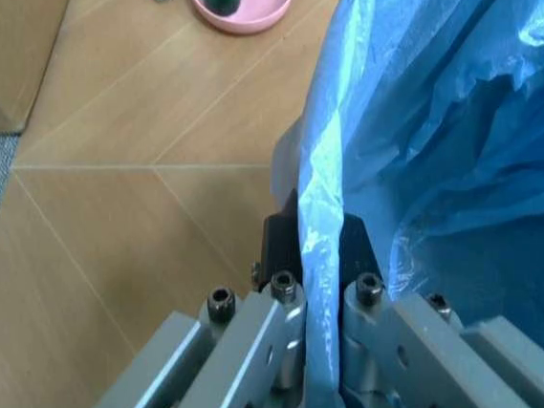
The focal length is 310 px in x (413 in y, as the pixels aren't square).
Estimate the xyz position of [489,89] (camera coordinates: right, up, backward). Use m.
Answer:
(0.124, 0.049, -0.171)

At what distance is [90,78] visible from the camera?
0.526 metres

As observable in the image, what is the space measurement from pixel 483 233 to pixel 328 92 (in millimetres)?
187

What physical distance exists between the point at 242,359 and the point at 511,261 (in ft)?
0.729

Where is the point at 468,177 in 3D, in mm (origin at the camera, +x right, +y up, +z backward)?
(134, 14, -206)

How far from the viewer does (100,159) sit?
0.476 m

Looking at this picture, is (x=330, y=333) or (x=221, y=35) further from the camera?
(x=221, y=35)

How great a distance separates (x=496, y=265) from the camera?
215 millimetres

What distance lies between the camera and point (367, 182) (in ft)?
0.766

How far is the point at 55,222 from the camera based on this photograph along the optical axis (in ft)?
1.437

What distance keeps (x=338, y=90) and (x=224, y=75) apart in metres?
0.483

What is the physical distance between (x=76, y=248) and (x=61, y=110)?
0.187 meters

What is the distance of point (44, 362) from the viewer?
37.7 centimetres

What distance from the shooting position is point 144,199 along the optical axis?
0.458 meters

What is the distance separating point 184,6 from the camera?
60.0 centimetres

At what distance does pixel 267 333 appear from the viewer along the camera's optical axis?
0.251 ft

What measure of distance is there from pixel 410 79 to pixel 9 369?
47.9 cm

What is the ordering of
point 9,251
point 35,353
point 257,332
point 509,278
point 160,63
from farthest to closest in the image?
point 160,63 > point 9,251 > point 35,353 > point 509,278 > point 257,332

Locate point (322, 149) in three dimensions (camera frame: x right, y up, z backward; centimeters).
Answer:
(1.5, 1.2, -9.4)

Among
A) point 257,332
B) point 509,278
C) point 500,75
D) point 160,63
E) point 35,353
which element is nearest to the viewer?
point 257,332

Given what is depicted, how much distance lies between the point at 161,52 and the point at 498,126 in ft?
1.738

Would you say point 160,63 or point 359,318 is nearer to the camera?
point 359,318
